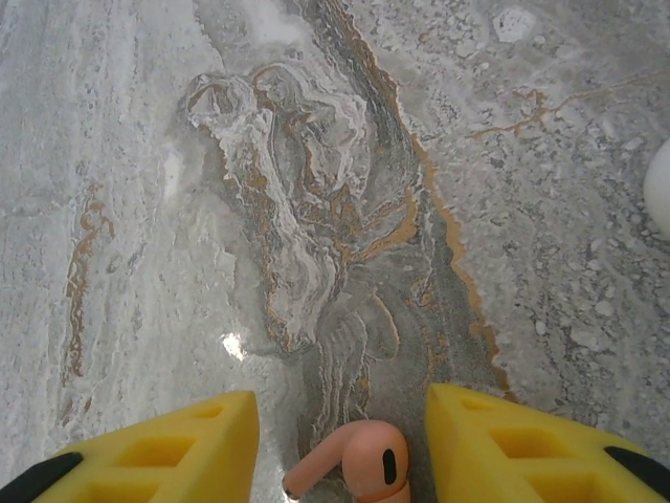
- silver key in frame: 0.
- marble table pixel: x=313, y=209
